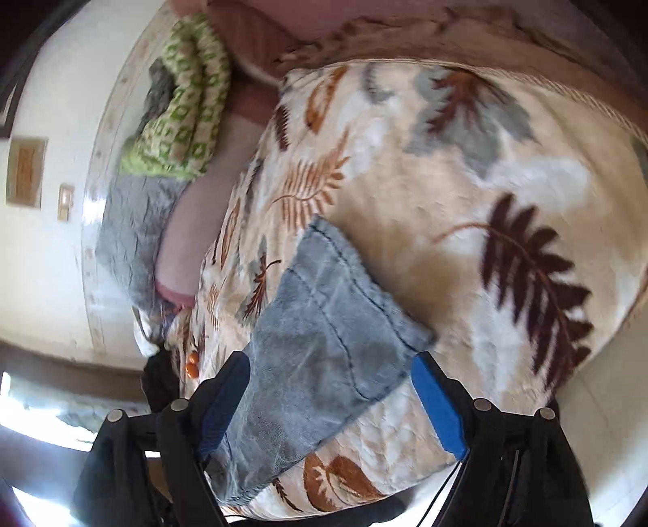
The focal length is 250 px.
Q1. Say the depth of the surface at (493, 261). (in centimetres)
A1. 12.3 centimetres.

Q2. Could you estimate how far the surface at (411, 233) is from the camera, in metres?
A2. 0.172 metres.

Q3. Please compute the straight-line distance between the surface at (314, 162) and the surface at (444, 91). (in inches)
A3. 7.7 inches.

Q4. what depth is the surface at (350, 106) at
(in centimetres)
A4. 26.3 centimetres.

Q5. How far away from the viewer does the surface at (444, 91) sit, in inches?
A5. 6.0 inches.

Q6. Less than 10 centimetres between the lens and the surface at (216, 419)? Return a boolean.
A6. True

